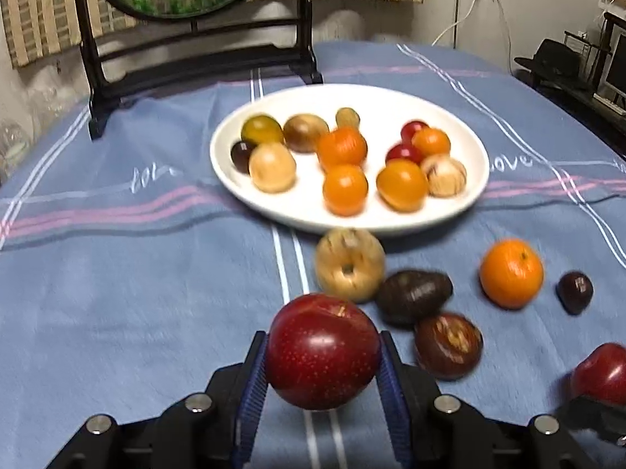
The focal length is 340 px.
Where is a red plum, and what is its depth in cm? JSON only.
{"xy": [322, 351], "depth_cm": 9.5}
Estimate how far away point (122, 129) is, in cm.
39.2
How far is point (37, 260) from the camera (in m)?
0.23
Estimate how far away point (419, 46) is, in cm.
61.5
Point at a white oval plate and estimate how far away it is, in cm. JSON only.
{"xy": [465, 201], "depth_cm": 23.2}
